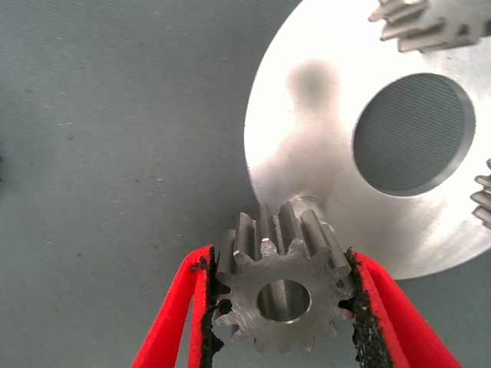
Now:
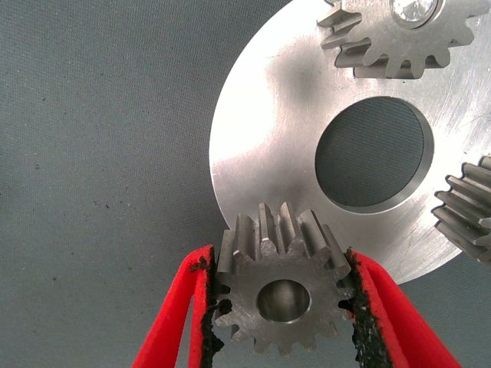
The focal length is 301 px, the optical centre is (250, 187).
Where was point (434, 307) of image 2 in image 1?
[465, 302]
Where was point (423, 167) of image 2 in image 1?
[461, 150]
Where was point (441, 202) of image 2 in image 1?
[481, 186]
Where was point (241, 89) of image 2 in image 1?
[282, 61]
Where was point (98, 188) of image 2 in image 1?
[130, 162]
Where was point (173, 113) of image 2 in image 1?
[210, 86]
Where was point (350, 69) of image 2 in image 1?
[396, 41]
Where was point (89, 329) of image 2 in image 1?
[110, 309]
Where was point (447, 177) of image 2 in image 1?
[488, 161]
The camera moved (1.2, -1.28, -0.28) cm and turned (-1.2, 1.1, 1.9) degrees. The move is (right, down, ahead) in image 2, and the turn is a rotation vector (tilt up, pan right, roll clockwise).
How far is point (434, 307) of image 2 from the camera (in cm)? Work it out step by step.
Same point in image 1: (465, 302)
Lens distortion: small
Without the rotation = (465, 302) rotated by (1.2, -1.1, -1.9) degrees = (458, 286)
Parallax in x = 458 − 434 = 24 px
Pixels from centre = 458 − 250 = 208 px
Depth = (focal length × move right − pixels from centre × move ahead) / parallax = (301 × 1.2 − 208 × (-0.28)) / 24 = (361.2 − (-58.24)) / 24 = 419.44 / 24 = 17.5 cm
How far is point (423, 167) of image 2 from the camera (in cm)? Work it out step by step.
Same point in image 1: (461, 150)
Lens distortion: small
Without the rotation = (461, 150) rotated by (1.2, -1.1, -1.9) degrees = (452, 137)
Parallax in y = 137 − 167 = -30 px
Pixels from centre = 137 − 187 = -50 px
Depth = (focal length × move down − pixels from centre × move ahead) / parallax = (301 × (-1.28) − (-50) × (-0.28)) / (-30) = (-385.28 − 14) / (-30) = -399.28 / (-30) = 13.3 cm
